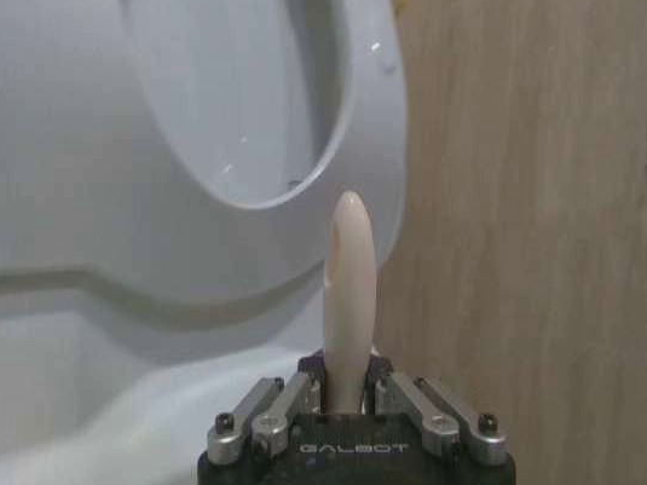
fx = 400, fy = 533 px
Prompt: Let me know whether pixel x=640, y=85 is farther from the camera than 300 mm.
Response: Yes

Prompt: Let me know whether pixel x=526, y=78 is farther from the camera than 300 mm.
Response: Yes

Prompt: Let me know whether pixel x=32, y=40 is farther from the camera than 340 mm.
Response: No

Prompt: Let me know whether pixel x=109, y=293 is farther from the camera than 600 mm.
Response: No

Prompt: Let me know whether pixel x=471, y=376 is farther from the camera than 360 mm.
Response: Yes

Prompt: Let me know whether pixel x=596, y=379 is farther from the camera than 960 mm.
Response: No

